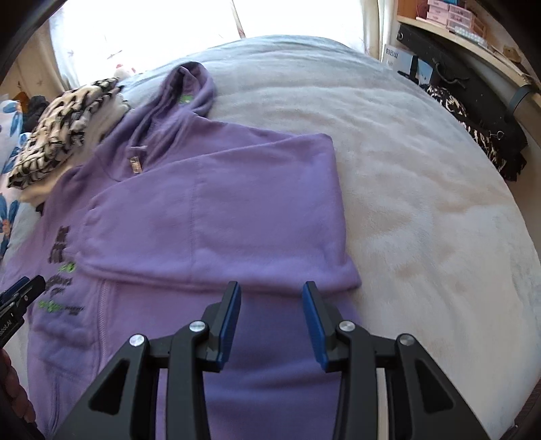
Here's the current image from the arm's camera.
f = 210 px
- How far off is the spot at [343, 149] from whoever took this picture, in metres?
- I'd say 0.241 metres.
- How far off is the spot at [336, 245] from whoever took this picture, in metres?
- I'd say 0.162 metres.
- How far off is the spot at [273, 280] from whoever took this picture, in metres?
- I'd say 0.157 metres.
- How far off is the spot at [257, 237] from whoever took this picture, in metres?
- I'd say 0.178 metres.
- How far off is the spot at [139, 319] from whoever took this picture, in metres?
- I'd say 0.149 metres.
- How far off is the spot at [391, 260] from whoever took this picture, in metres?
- I'd say 0.167 metres.
